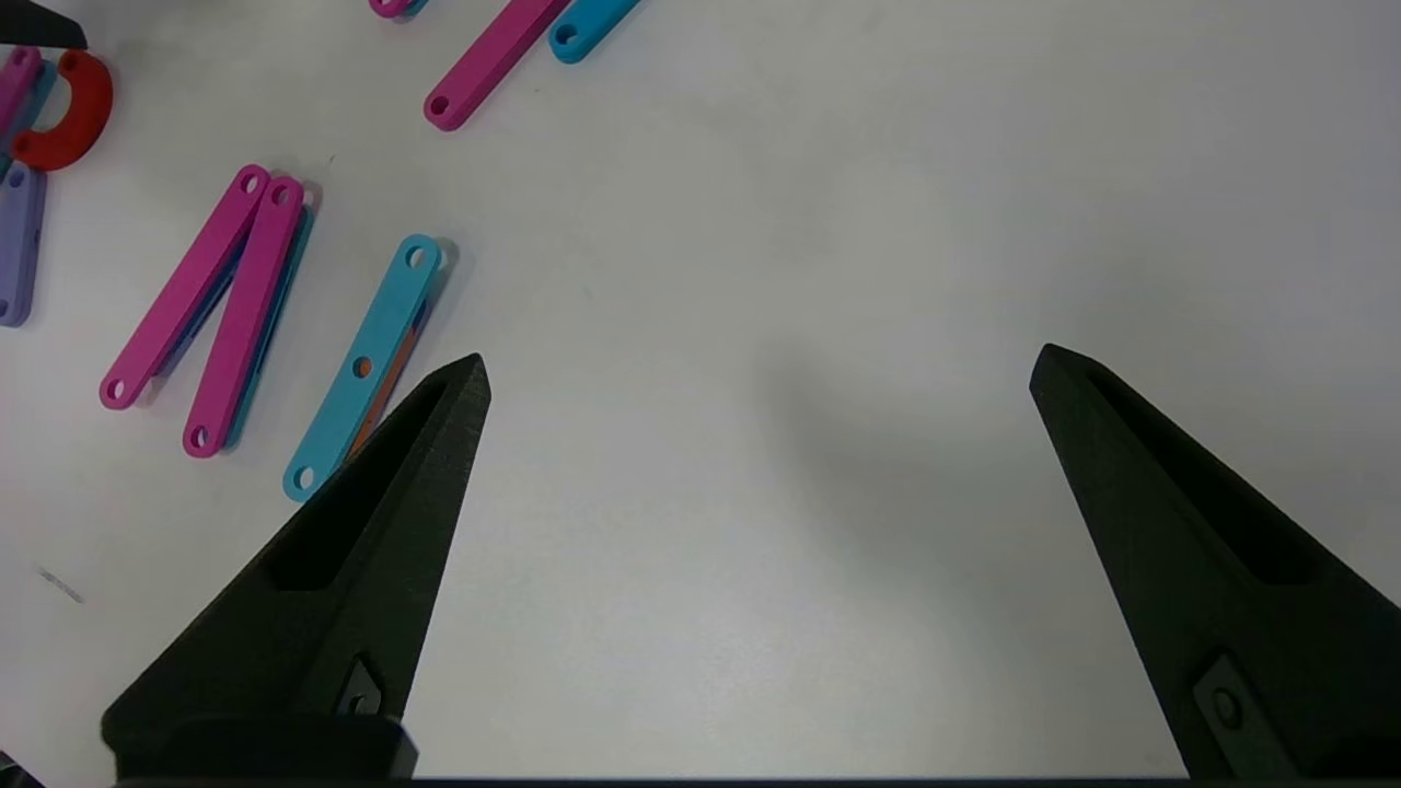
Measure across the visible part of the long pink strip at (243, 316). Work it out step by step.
True size ≈ 12.9 cm
Edge pixels: (197, 456), (290, 178)
Size in pixels = √((290 − 197)² + (456 − 178)²) = 293 px
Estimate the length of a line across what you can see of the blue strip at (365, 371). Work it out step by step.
True size ≈ 11.8 cm
Edge pixels: (300, 502), (432, 239)
Size in pixels = √((432 − 300)² + (502 − 239)²) = 294 px
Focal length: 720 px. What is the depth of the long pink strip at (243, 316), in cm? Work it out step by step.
Depth = focal length × true size ÷ size in pixels = 720 × 12.9 ÷ 293 = 31.7 cm
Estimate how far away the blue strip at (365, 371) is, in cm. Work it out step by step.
Depth = focal length × true size ÷ size in pixels = 720 × 11.8 ÷ 294 = 28.9 cm
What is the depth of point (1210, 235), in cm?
22.8
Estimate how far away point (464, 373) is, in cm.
11.9
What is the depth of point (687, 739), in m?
0.239
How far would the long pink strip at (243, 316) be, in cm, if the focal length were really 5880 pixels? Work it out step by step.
Depth = focal length × true size ÷ size in pixels = 5880 × 12.9 ÷ 293 = 258.9 cm
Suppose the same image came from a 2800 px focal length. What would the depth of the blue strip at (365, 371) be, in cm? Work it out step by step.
Depth = focal length × true size ÷ size in pixels = 2800 × 11.8 ÷ 294 = 112.4 cm
